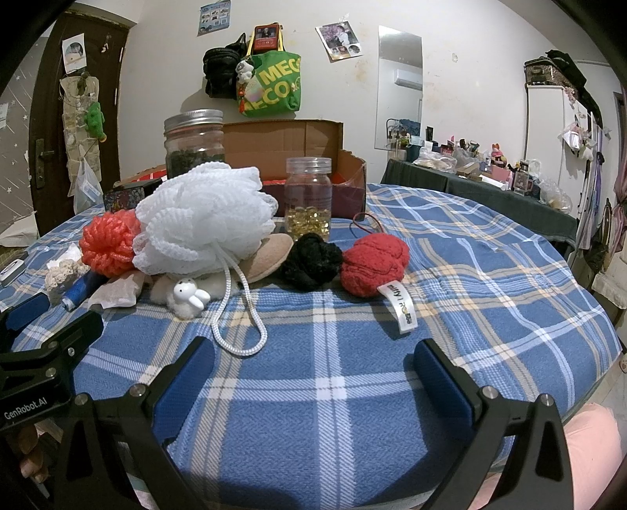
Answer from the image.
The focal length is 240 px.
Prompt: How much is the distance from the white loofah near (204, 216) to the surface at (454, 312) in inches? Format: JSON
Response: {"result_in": 6.2}

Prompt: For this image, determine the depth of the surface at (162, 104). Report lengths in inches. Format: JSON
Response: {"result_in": 39.6}

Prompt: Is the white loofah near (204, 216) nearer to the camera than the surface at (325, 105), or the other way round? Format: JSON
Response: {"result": "white loofah near (204, 216)"}

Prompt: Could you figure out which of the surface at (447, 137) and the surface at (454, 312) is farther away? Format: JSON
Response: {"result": "surface at (447, 137)"}

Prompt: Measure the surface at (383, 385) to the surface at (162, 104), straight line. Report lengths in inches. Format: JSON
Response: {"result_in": 68.7}

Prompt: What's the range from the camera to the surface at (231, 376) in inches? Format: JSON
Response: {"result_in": 3.8}

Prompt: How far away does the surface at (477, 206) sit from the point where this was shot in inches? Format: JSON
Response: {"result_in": 14.4}

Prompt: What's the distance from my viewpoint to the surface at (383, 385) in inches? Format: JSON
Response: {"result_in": 3.7}

